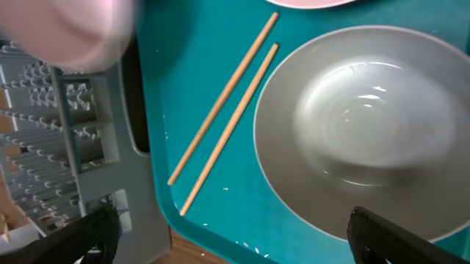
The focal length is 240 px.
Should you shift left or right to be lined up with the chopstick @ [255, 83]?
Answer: Right.
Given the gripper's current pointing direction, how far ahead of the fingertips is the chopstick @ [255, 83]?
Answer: ~5.3 inches.
